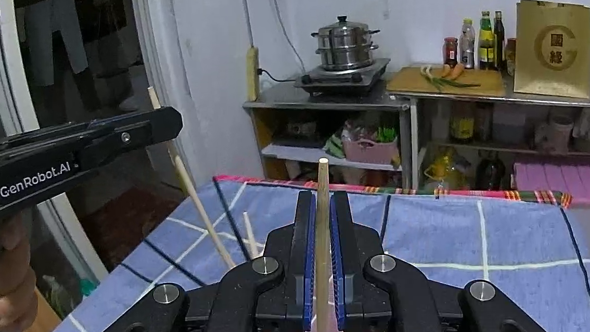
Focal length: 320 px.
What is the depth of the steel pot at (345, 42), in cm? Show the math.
Physical span ~ 24.5 cm
Edge pixels: (316, 50), (371, 36)
Span in pixels = sqrt((371 - 316)**2 + (50 - 36)**2) = 57 px
Distance from the camera = focal length * physical span / span in pixels = 320 * 24.5 / 57 = 137.5 cm
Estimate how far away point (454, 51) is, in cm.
137.0
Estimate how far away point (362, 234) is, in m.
0.096
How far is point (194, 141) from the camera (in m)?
1.253
